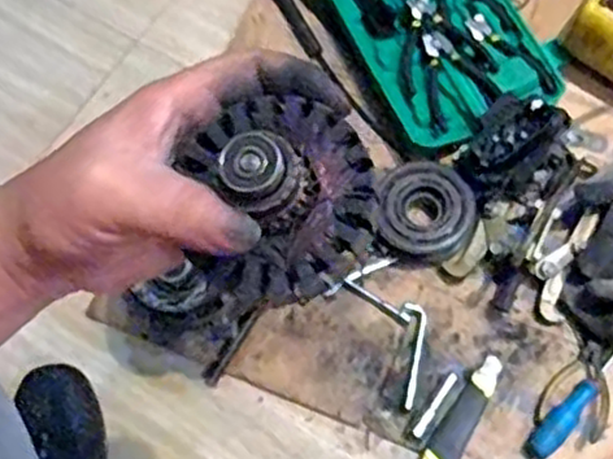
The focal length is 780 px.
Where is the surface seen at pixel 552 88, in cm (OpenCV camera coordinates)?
(29.6, -16.8, 92.8)

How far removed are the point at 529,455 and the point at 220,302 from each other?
358mm

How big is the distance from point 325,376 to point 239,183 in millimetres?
586

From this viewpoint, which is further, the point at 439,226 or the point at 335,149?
the point at 439,226

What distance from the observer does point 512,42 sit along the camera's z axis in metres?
0.96

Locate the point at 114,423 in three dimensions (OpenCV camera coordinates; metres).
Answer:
(-0.201, 0.206, 0.818)

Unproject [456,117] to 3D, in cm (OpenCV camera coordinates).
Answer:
(17.6, -13.0, 90.7)

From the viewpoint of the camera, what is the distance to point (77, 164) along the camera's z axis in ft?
0.96

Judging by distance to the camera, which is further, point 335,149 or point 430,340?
point 430,340

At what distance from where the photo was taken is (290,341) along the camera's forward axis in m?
0.84

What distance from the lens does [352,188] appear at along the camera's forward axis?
0.29 metres

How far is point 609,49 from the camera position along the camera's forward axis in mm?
871

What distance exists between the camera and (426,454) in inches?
30.53

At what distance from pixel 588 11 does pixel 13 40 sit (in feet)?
2.31

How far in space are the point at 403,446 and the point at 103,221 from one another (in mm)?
590

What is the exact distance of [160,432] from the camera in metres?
0.81

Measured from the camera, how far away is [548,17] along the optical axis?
0.98 metres

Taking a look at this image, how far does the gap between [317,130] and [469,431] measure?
1.877 ft

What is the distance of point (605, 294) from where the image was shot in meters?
0.80

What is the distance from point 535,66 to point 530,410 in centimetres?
41.8
